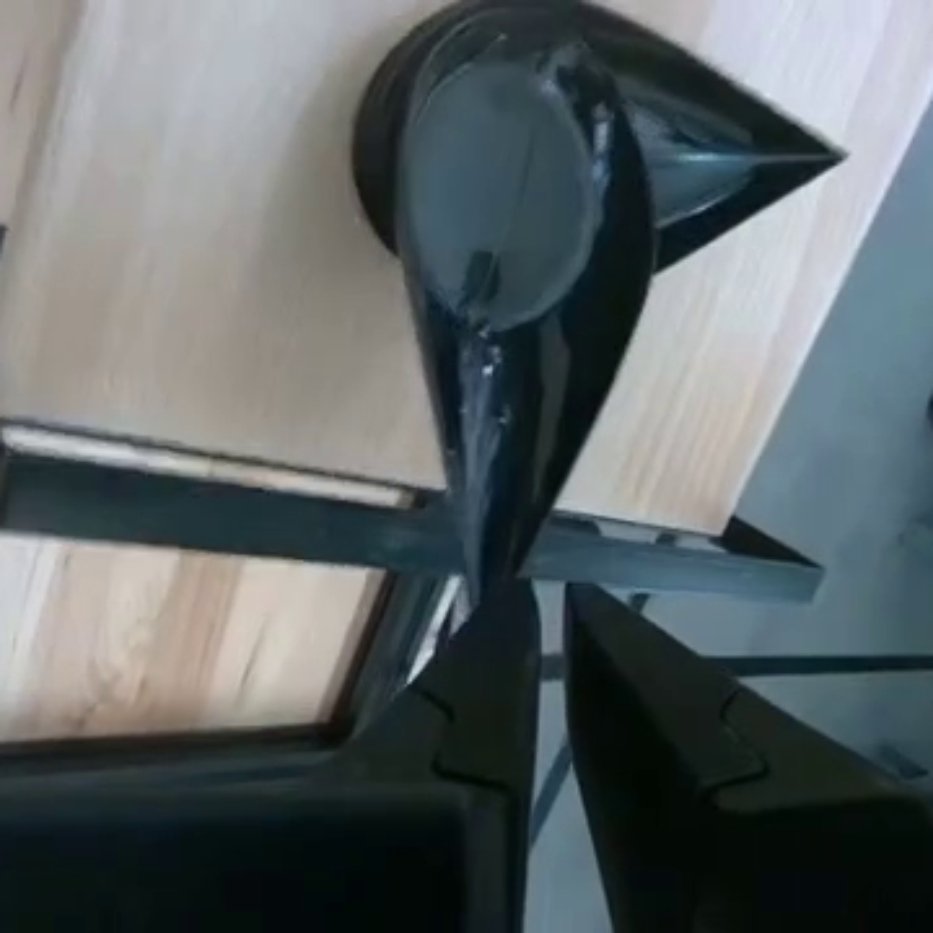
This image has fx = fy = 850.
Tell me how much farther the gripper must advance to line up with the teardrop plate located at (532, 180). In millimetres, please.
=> approx. 40 mm
